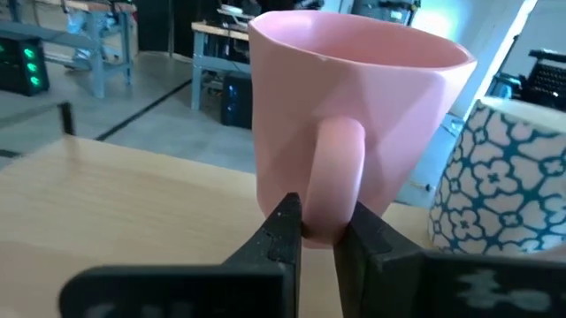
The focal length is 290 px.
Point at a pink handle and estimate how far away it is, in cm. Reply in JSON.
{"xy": [332, 190], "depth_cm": 8.2}
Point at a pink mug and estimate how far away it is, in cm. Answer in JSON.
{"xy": [360, 78], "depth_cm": 8.6}
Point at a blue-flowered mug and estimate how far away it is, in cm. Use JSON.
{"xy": [498, 211], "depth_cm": 16.6}
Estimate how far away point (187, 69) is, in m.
4.023
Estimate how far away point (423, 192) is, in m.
2.210
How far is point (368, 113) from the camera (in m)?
0.093
